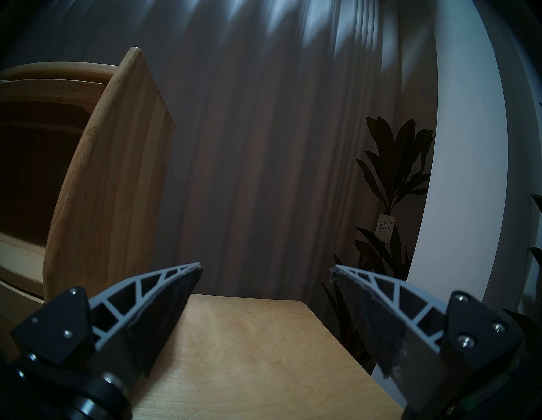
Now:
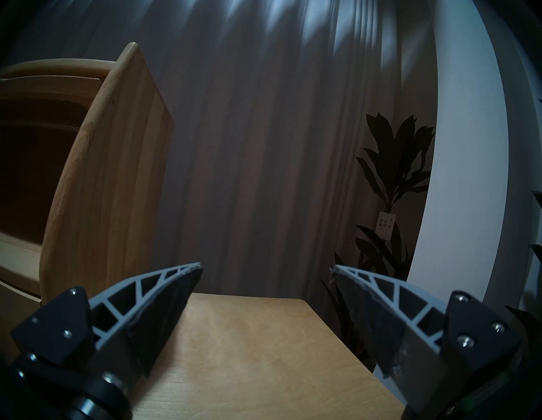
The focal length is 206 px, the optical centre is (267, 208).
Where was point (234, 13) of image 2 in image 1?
[235, 15]
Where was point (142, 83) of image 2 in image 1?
[144, 87]
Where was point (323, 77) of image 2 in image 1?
[324, 79]
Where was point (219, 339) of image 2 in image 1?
[219, 340]
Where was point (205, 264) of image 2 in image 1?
[205, 265]
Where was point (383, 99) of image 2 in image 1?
[384, 102]
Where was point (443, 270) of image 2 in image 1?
[442, 273]
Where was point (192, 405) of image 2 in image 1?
[192, 405]
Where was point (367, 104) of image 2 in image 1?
[368, 107]
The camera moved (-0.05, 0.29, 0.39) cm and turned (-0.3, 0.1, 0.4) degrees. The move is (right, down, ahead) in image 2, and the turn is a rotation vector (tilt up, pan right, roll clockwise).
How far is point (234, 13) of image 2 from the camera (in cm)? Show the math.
Match in image 1: (235, 15)
Lens distortion: too large to triangulate
Depth by eye ≈ 102.3 cm
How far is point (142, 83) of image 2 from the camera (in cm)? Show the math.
Match in image 1: (144, 87)
Lens distortion: too large to triangulate
Depth by eye ≈ 23.9 cm
